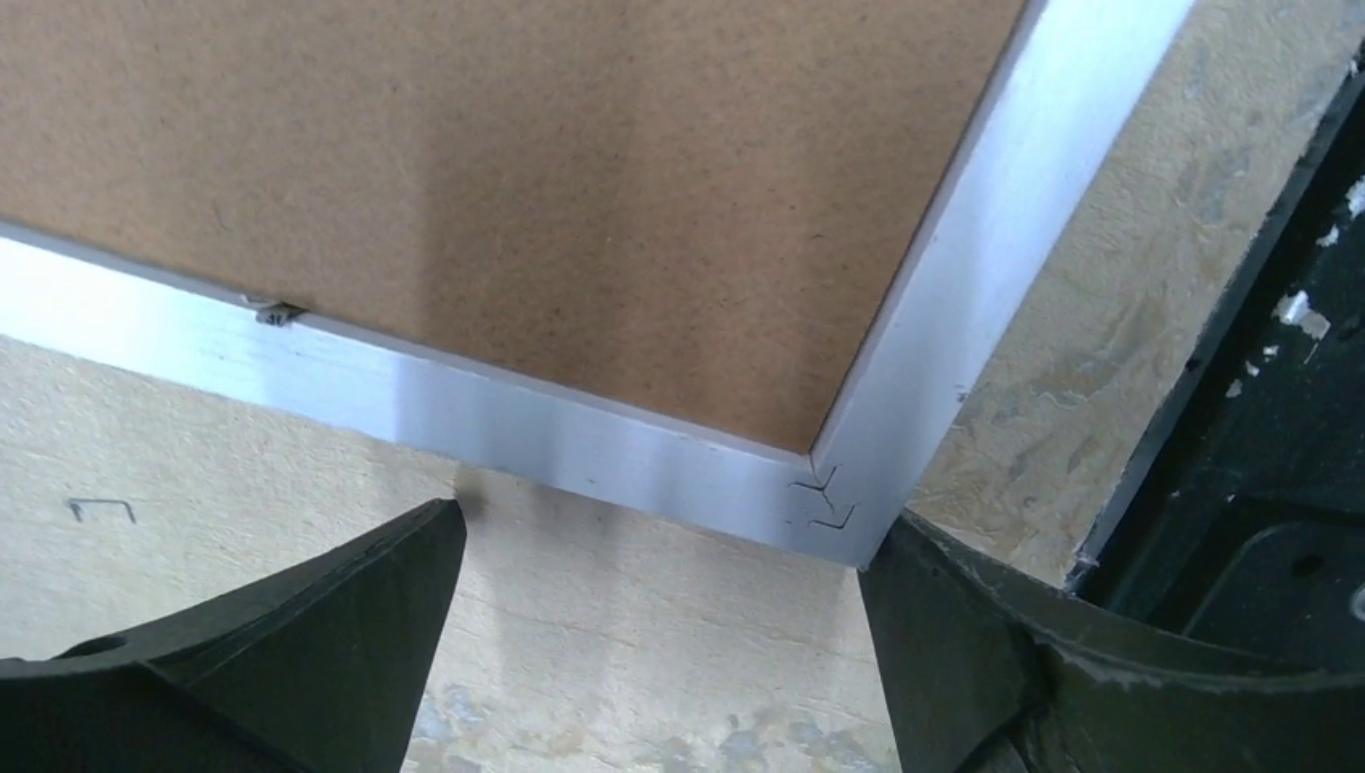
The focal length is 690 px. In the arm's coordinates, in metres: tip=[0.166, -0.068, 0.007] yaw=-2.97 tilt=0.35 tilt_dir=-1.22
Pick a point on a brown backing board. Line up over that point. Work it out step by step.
Brown backing board: at (594, 192)
Going straight down, the gripper lands at: (657, 503)
Offset right in the picture ≈ -0.008 m
Offset up in the picture ≈ 0.067 m
Picture right, in the arm's axes = (cos(yaw), sin(yaw)) = (cos(-2.97), sin(-2.97)) = (-0.985, -0.171)
Picture up, in the arm's axes = (-sin(yaw), cos(yaw)) = (0.171, -0.985)
Move = offset right · picture right + offset up · picture up = -0.008 · (-0.985, -0.171) + 0.067 · (0.171, -0.985) = (0.019, -0.065) m
Target = tip + move = (0.166, -0.068) + (0.019, -0.065) = (0.185, -0.133) m
Distance to move = √(0.019² + (-0.065)²) = 0.068 m
Lined up before moving (within 0.02 m)? 0.068 ≥ 0.02, so no
